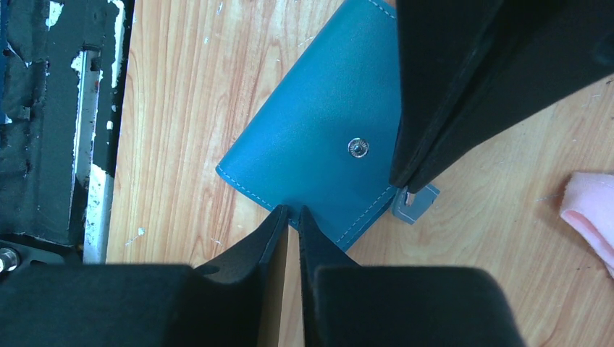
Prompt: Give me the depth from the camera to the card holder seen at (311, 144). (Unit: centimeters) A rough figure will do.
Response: Somewhere near 14 centimeters.

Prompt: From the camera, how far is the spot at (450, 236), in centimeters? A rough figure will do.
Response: Approximately 16 centimeters.

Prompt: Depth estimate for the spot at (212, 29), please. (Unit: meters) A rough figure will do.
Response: 0.15 meters or so.

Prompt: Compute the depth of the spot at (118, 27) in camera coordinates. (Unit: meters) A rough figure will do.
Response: 0.16 meters from the camera.

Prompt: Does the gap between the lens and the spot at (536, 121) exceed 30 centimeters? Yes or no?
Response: no

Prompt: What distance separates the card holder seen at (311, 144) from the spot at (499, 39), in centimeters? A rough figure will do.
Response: Roughly 9 centimeters in a straight line.

